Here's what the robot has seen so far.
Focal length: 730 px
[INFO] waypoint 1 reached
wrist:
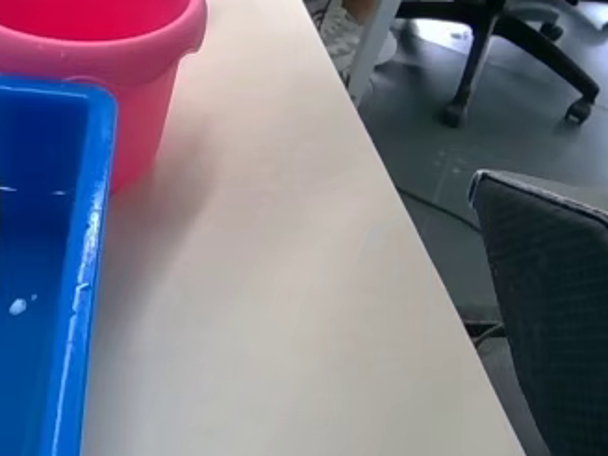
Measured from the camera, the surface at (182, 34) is 0.279m away.
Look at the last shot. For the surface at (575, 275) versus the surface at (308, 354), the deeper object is the surface at (308, 354).
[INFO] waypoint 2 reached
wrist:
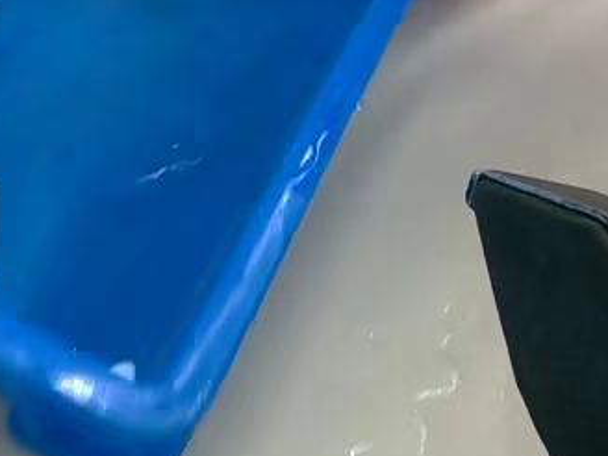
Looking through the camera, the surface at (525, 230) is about 0.091m away.
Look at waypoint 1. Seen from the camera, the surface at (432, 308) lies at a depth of 0.334m.
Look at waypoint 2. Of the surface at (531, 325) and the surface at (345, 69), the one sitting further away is the surface at (345, 69).
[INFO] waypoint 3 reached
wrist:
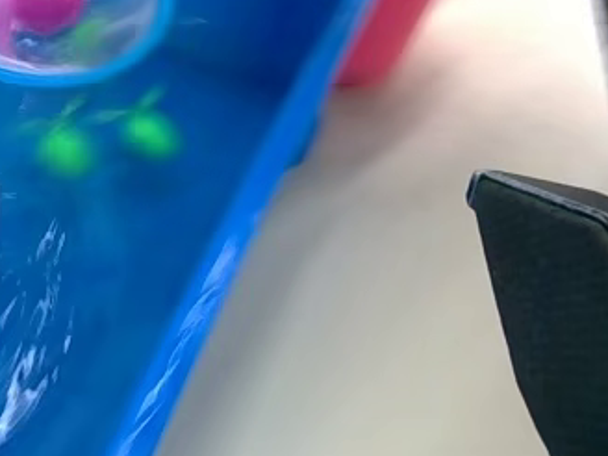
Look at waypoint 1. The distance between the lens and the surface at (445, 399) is 0.300m.
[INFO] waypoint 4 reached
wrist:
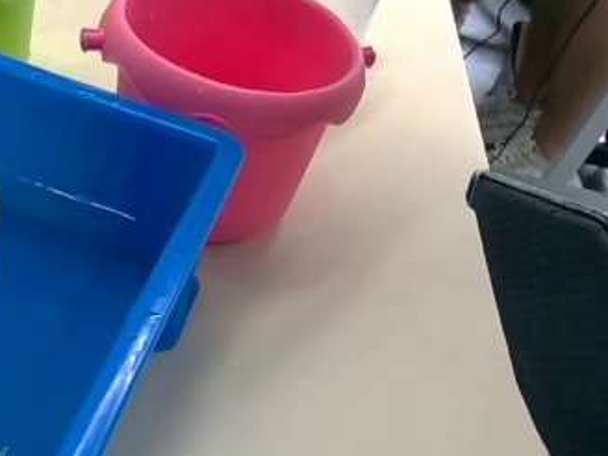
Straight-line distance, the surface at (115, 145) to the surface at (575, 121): 1.232m.
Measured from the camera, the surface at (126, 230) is 0.291m away.
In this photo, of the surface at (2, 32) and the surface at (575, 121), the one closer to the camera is the surface at (2, 32).
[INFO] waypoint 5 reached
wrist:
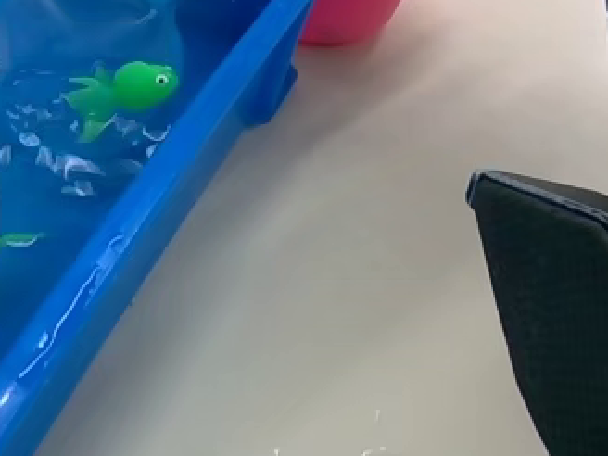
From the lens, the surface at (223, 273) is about 0.257m away.
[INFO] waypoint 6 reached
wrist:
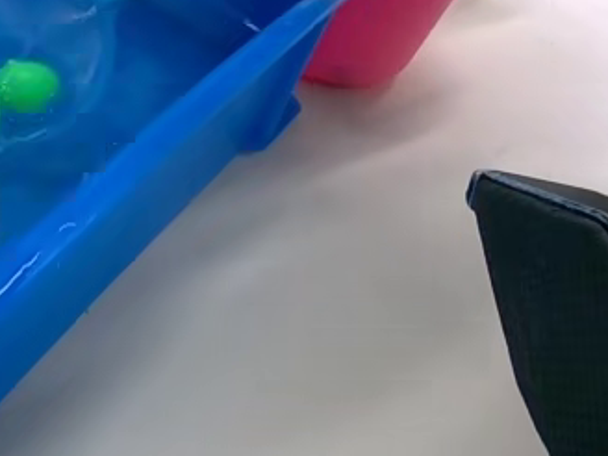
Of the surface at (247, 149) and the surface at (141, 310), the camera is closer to the surface at (141, 310).
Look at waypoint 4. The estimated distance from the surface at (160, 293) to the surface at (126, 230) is 0.090m.
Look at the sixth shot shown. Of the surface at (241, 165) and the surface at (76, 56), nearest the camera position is the surface at (76, 56).
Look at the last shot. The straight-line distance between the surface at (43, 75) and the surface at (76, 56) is 0.019m.
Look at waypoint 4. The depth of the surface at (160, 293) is 0.208m.
